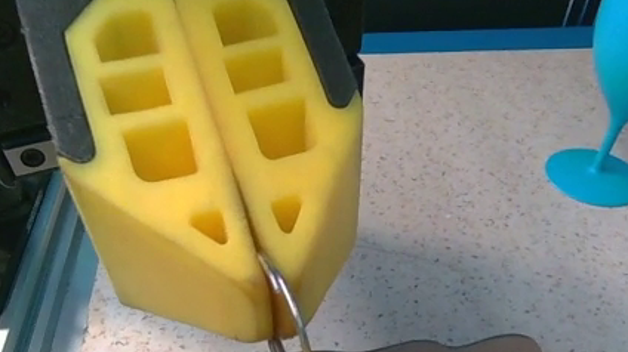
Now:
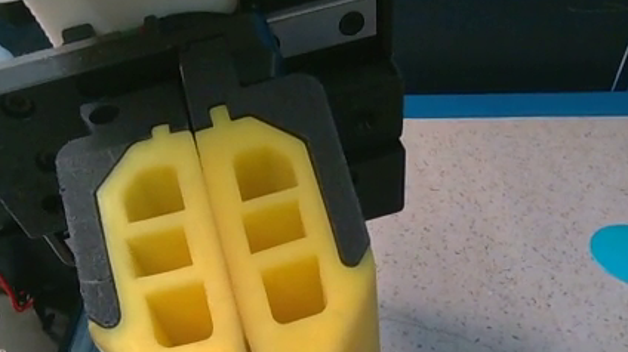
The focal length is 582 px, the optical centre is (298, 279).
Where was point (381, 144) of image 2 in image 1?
moved
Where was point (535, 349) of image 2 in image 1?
[494, 267]
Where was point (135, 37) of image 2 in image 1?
moved
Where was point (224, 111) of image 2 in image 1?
moved
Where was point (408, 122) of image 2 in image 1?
[360, 57]
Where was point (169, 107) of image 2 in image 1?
moved
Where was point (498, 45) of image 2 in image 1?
out of view
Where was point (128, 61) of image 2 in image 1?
moved
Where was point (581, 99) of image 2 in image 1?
[533, 34]
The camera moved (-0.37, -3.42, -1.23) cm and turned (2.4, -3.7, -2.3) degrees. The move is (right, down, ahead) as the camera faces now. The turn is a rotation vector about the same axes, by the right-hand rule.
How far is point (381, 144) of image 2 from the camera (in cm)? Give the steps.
Match in image 1: it moved, so can't triangulate
Depth ≈ 15.2 cm
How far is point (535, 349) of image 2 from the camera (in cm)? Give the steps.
Match in image 1: (494, 267)
Lens distortion: small
With the camera's turn undone = (494, 267) rotated by (-2.4, 3.7, 2.3) degrees = (537, 300)
Shift in y = 300 - 349 = -49 px
Pixels from centre = 300 - 279 = 21 px
Depth = (focal length * move down - pixels from centre * move ahead) / shift = (582 * (-3.42) - 21 * (-1.23)) / (-49) = (-1990.44 - (-25.83)) / (-49) = -1964.61 / (-49) = 40.1 cm
